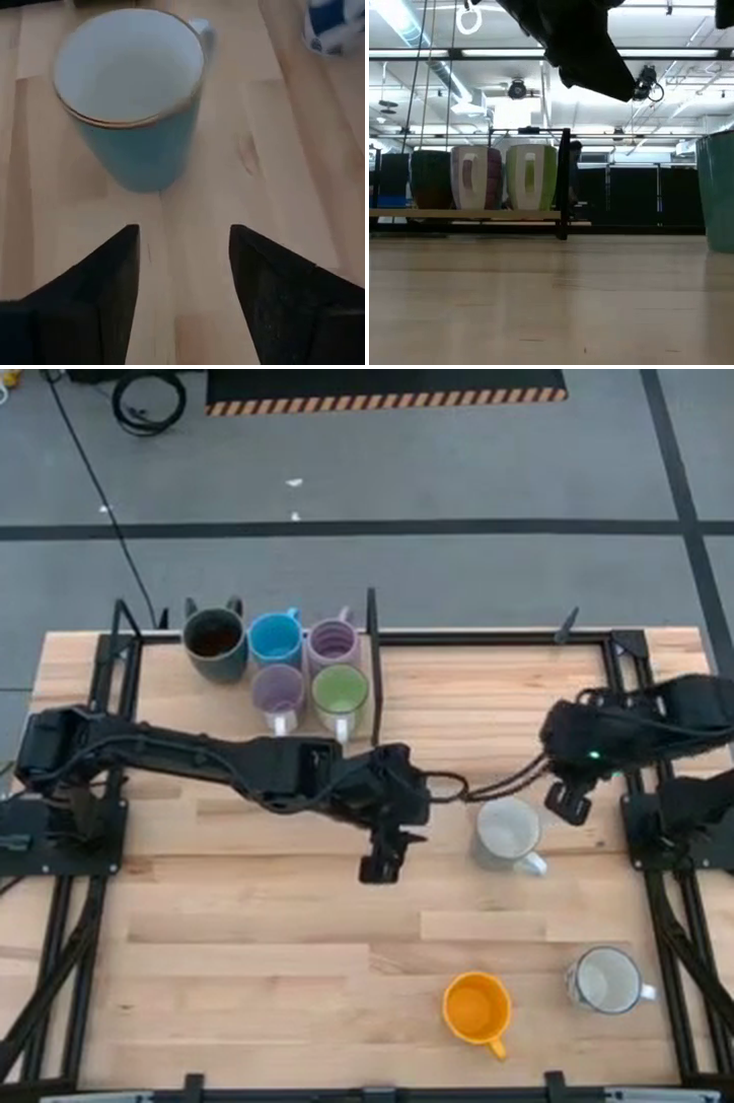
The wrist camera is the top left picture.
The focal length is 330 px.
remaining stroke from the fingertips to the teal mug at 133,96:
9.6 cm.
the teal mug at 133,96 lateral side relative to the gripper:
Left.
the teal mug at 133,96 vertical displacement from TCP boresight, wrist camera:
Up 3.9 cm.
